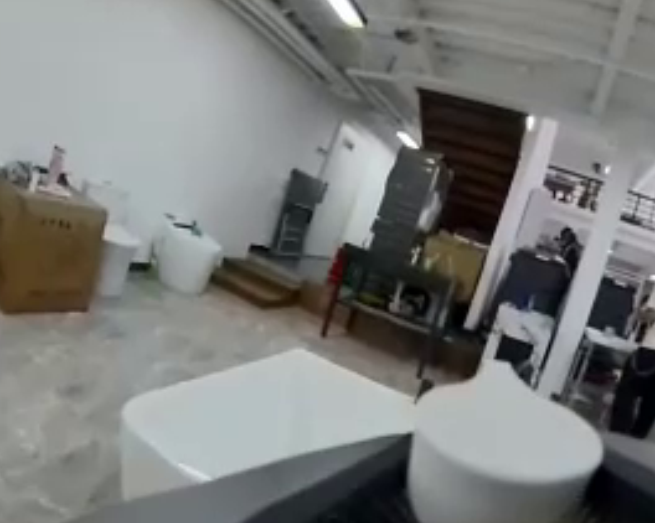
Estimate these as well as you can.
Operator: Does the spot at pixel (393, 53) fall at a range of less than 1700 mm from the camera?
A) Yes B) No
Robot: B
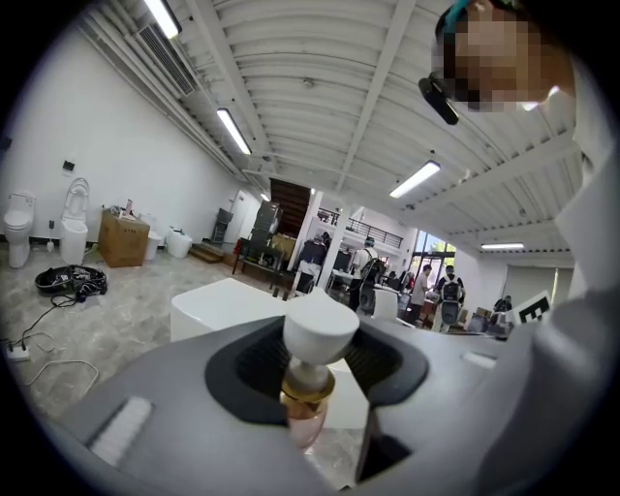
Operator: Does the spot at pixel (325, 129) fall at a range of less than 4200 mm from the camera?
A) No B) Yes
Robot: B
